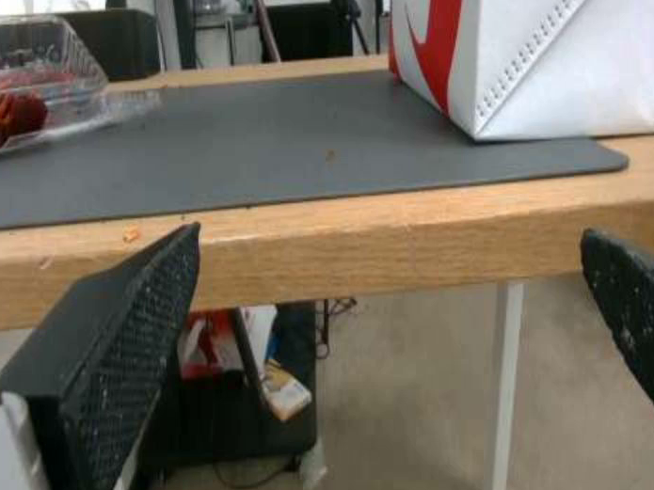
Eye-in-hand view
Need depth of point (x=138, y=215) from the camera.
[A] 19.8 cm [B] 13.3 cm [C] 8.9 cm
[A] 19.8 cm
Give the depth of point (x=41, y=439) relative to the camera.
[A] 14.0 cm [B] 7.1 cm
[B] 7.1 cm
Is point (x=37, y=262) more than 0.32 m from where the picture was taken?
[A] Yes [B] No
[B] No
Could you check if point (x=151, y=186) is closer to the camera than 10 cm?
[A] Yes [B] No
[B] No
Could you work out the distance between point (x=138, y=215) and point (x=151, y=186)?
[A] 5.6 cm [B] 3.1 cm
[B] 3.1 cm
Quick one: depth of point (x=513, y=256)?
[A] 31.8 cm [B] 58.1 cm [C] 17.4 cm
[C] 17.4 cm
